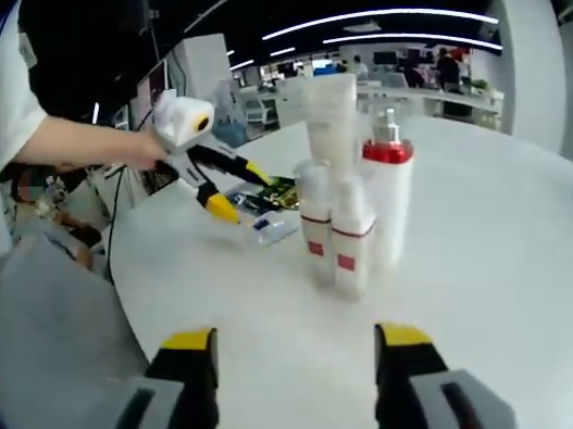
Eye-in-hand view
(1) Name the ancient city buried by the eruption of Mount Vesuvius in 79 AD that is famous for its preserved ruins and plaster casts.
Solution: Pompeii
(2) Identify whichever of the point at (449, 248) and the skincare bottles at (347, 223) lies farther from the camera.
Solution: Farther: the point at (449, 248)
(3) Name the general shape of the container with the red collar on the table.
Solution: Cylindrical
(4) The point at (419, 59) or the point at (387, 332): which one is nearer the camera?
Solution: The point at (387, 332) sits closer.
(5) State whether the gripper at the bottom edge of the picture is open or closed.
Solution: Open
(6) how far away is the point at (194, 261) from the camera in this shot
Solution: Depth: 28.9 centimetres.
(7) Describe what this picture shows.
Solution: White bottles and a tube stand on a white table in an office, while a person's arm holds a yellow-tipped gripper near some small packets and robot fingers show at the bottom edge.
